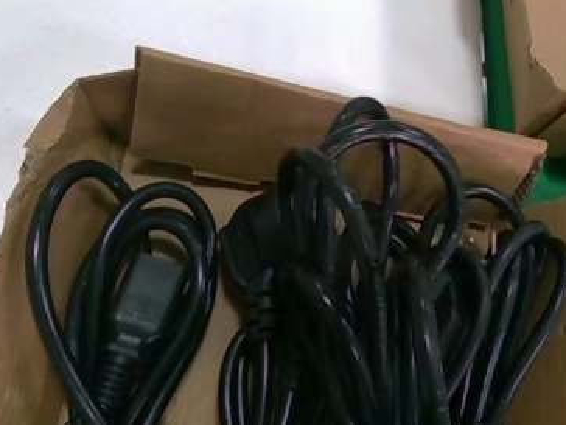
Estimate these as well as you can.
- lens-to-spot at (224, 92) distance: 24.0 cm
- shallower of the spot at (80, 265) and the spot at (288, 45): the spot at (80, 265)
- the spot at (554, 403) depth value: 24.7 cm
